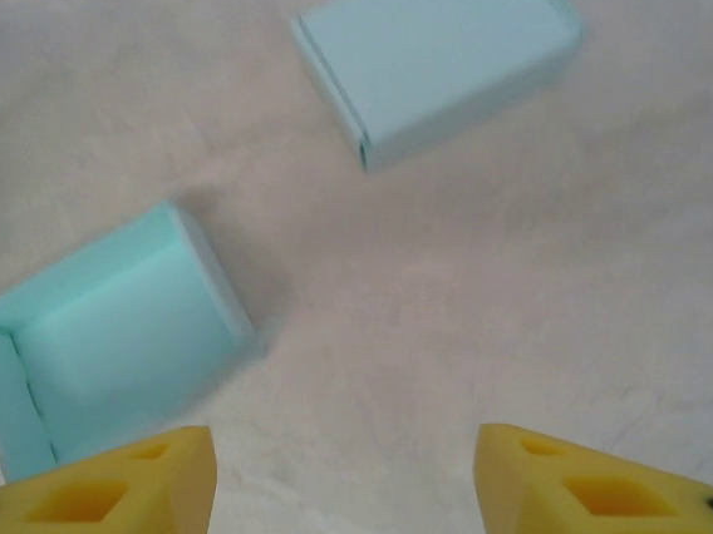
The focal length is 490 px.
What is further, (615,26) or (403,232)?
(615,26)

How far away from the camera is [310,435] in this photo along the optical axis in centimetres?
29.4

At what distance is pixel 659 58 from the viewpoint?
1.108ft

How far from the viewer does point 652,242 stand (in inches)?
12.20

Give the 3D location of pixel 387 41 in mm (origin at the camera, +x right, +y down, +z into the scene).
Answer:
(19, -139, 304)

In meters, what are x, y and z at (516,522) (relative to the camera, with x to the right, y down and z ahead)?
(0.024, 0.038, 0.074)

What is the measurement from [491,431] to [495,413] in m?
0.222

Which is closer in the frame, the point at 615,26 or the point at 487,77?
the point at 487,77

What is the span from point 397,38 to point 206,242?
6.91 inches

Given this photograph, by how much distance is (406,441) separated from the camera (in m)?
0.290

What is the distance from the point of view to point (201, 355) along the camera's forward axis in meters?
0.308

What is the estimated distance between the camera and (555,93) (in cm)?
33.6

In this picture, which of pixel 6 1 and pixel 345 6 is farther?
pixel 6 1

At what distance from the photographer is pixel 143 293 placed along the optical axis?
1.045 feet

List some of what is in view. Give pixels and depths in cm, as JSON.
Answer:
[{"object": "closed block", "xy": [442, 49], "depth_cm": 30.0}]

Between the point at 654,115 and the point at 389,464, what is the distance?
280 millimetres

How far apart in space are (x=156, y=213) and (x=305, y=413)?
0.494ft

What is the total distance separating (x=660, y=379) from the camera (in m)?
0.292
